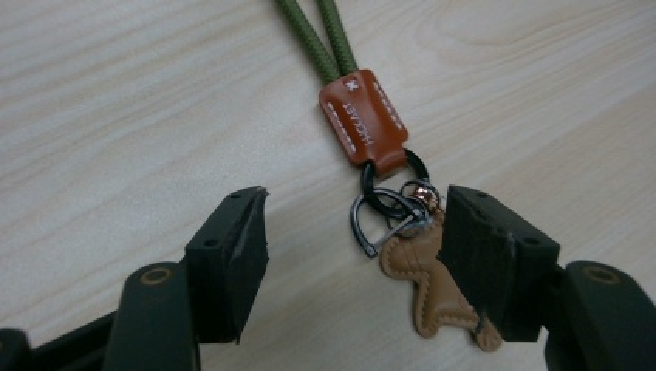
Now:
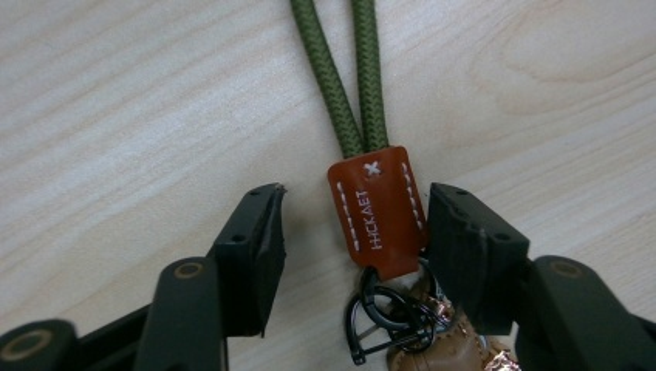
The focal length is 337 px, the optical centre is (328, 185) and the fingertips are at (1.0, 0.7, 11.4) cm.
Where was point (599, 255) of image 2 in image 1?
[545, 161]
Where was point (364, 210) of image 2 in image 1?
[352, 116]
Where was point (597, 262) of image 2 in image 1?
[544, 167]
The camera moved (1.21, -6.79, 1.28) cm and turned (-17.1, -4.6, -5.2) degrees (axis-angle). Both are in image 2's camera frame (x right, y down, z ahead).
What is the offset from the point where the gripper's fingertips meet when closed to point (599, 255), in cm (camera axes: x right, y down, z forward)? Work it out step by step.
Match in image 1: (545, 161)
Lens distortion: small
With the camera's turn undone = (545, 161) rotated by (17.1, 4.6, 5.2) degrees = (607, 74)
Disparity in y = 74 − 255 = -181 px
Pixels from centre = 74 − 185 = -111 px
Depth = (focal length × move down − pixels from centre × move ahead) / disparity = (337 × (-6.79) − (-111) × 1.28) / (-181) = (-2288.23 − (-142.08)) / (-181) = -2146.15 / (-181) = 11.9 cm
Right of the camera = (x − centre x) × depth / focal length = (599 − 328) × 11.9 / 337 = 9.6 cm
Down from the camera = (y − centre y) × depth / focal length = (255 − 185) × 11.9 / 337 = 2.5 cm
Offset = (right, down, depth) − fingertips = (9.6, 2.5, 11.9) − (1.0, 0.7, 11.4) = (8.6, 1.8, 0.5) cm
If I closed now, would that point be between the fingertips? no
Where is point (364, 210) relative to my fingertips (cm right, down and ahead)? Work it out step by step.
Match in image 1: (352, 116)
Lens distortion: small
With the camera's turn undone = (352, 116) rotated by (17.1, 4.6, 5.2) degrees = (396, 4)
Disparity in y = 4 − 210 = -206 px
Pixels from centre = 4 − 185 = -181 px
Depth = (focal length × move down − pixels from centre × move ahead) / disparity = (337 × (-6.79) − (-181) × 1.28) / (-206) = (-2288.23 − (-231.68)) / (-206) = -2056.55 / (-206) = 10.0 cm
Right of the camera = (x − centre x) × depth / focal length = (364 − 328) × 10.0 / 337 = 1.1 cm
Down from the camera = (y − centre y) × depth / focal length = (210 − 185) × 10.0 / 337 = 0.7 cm
Offset = (right, down, depth) − fingertips = (1.1, 0.7, 10.0) − (1.0, 0.7, 11.4) = (0.1, 0.0, -1.4) cm
If I closed now, would that point be between the fingertips? yes
